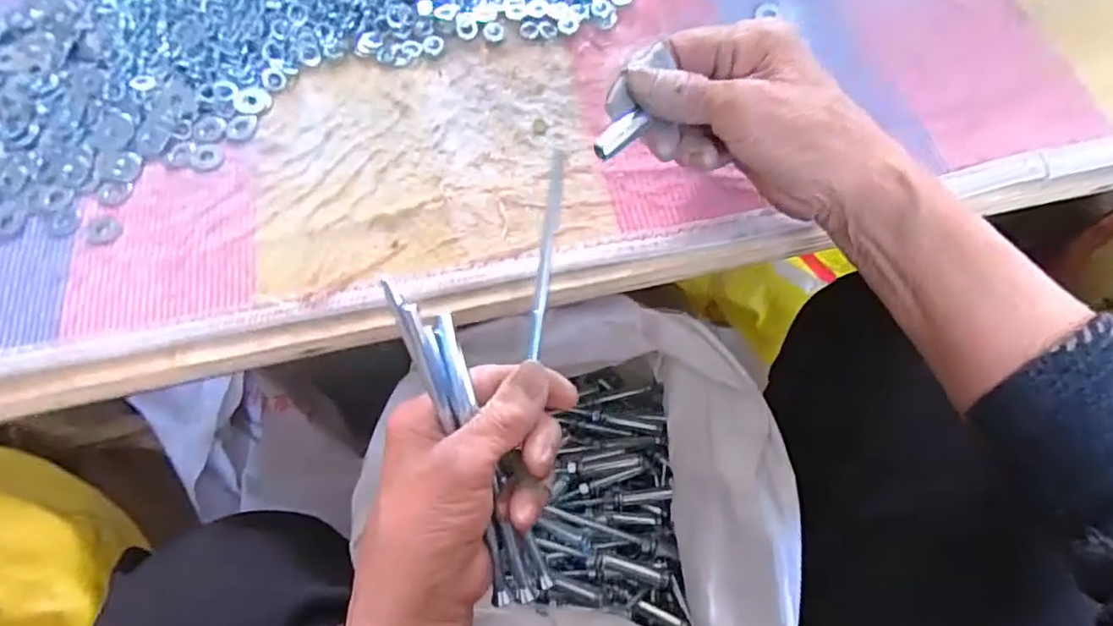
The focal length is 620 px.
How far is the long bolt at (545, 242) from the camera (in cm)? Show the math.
Endpoints: (561, 152), (530, 360)
Physical size ≈ 10.2 cm
Size in the image = √((561 − 530)² + (360 − 152)²) = 210 px
Depth = focal length × physical size ÷ size in the image = 620 × 10.2 ÷ 210 = 30.1 cm
